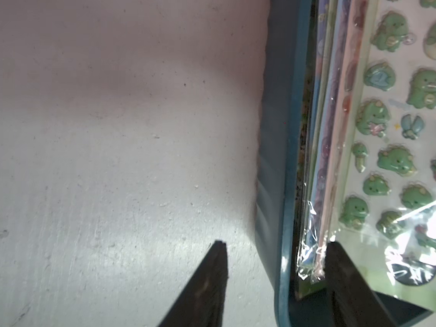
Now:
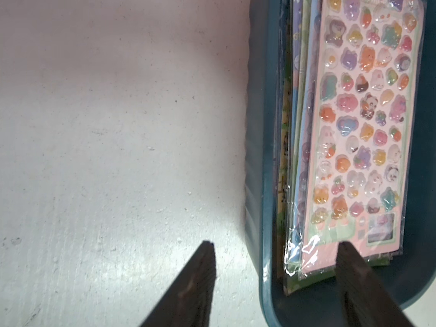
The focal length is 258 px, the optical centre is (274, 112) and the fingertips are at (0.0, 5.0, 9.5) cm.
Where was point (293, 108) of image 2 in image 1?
[314, 98]
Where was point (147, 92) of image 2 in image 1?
[153, 72]
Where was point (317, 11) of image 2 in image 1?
out of view
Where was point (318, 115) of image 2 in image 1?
[341, 107]
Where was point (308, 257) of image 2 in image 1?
[322, 261]
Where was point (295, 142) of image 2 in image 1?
[314, 135]
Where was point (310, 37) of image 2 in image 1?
[337, 19]
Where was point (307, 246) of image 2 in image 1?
[321, 248]
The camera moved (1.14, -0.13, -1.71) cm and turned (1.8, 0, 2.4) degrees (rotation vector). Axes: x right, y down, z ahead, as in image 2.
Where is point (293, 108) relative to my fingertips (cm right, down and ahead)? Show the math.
Match in image 1: (314, 98)
Lens distortion: small
Corrected for the turn = (314, 98) rotated by (-1.8, 0, -2.4) degrees = (313, 104)
Disparity in x = 313 - 293 = 20 px
Pixels from centre = 313 - 274 = 39 px
Depth = (focal length · move right - pixels from centre · move ahead) / disparity = (258 · 1.14 - 39 · (-1.71)) / 20 = (294.12 - (-66.69)) / 20 = 360.81 / 20 = 18.0 cm
Right of the camera = (x - centre x) · depth / focal length = (293 - 274) · 18.0 / 258 = 1.3 cm
Down from the camera = (y - centre y) · depth / focal length = (108 - 112) · 18.0 / 258 = -0.3 cm
Offset = (right, down, depth) - fingertips = (1.3, -0.3, 18.0) - (0.0, 5.0, 9.5) = (1.3, -5.3, 8.5) cm
Between the fingers? no
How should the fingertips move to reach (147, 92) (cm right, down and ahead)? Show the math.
Match in image 1: (153, 72)
Lens distortion: small
Corrected for the turn = (153, 72) rotated by (-1.8, 0, -2.4) degrees = (152, 85)
Disparity in y = 85 - 92 = -7 px, too small to triangulate
Depth ≈ 15.9 cm
Right of the camera = (x - centre x) · depth / focal length = (147 - 274) · 15.9 / 258 = -7.8 cm
Down from the camera = (y - centre y) · depth / focal length = (92 - 112) · 15.9 / 258 = -1.2 cm
Offset = (right, down, depth) - fingertips = (-7.8, -1.2, 15.9) - (0.0, 5.0, 9.5) = (-7.8, -6.2, 6.4) cm
Between the fingers? no
